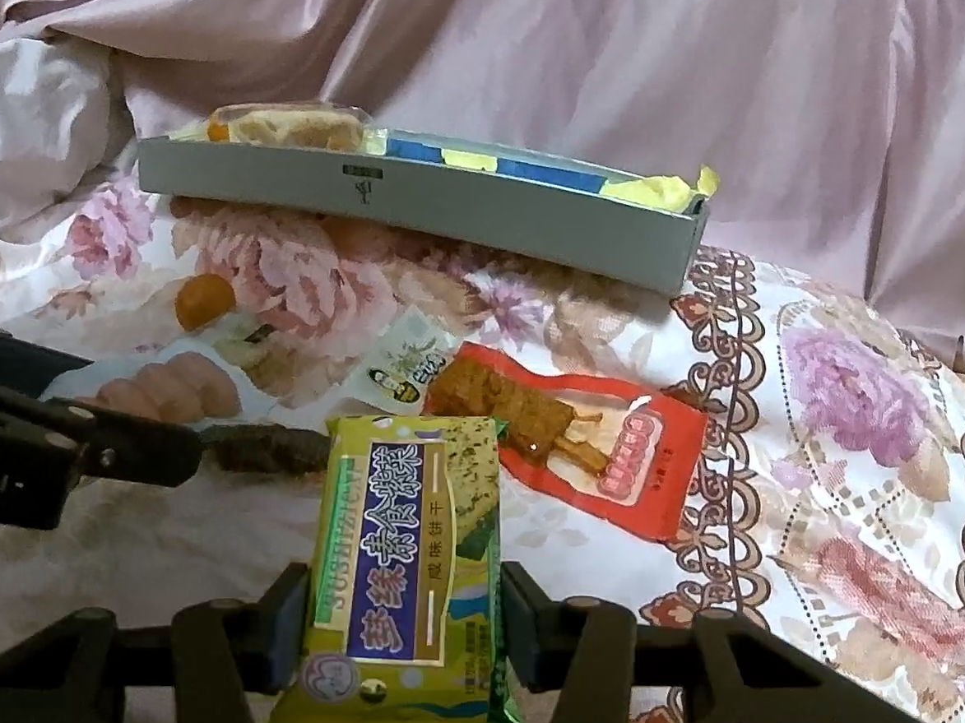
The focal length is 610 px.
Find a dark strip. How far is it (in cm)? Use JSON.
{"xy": [272, 448], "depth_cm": 24.4}
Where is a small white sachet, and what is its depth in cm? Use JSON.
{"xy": [408, 370], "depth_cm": 29.4}
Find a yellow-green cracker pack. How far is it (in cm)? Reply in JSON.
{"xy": [408, 566], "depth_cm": 13.7}
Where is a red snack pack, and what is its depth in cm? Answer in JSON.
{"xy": [568, 443], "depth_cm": 26.4}
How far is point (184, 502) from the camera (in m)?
0.227
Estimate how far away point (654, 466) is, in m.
0.252
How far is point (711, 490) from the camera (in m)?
0.241
